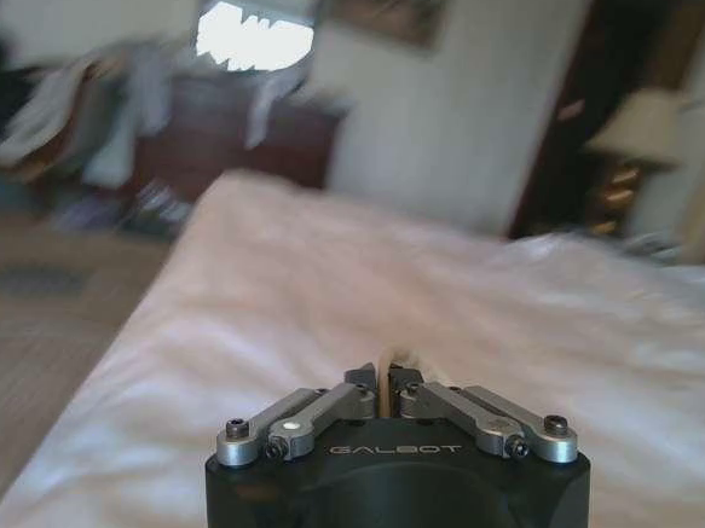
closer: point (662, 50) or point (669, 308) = point (669, 308)
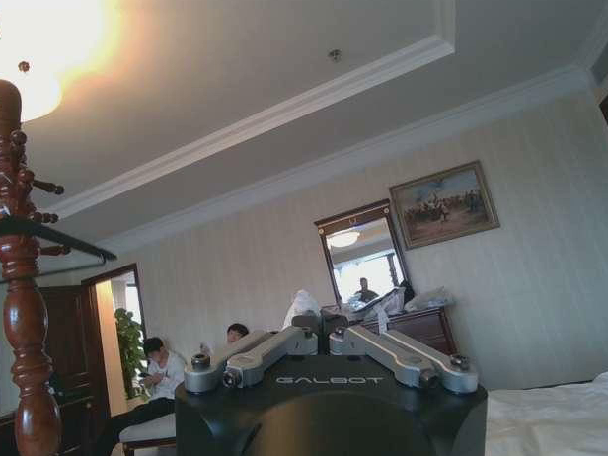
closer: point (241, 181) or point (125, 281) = point (241, 181)
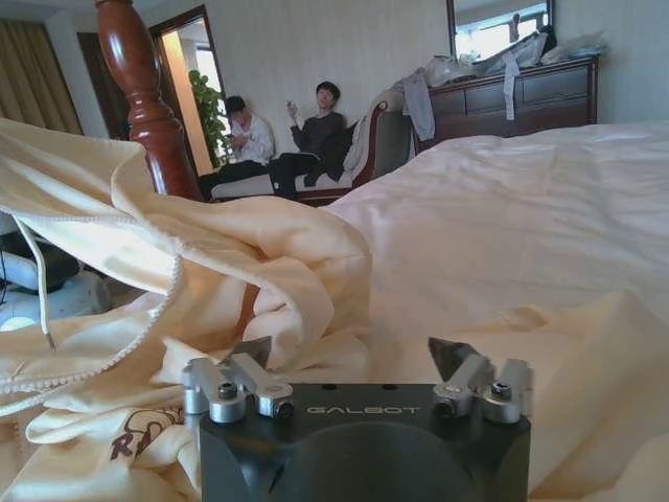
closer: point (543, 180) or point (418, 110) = point (543, 180)
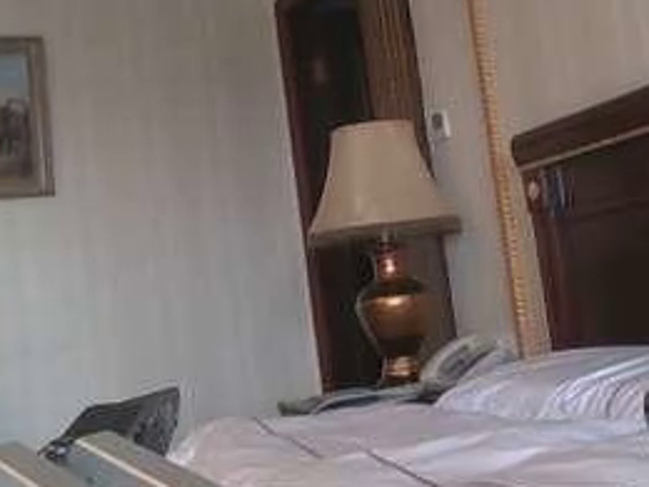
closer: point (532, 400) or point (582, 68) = point (532, 400)
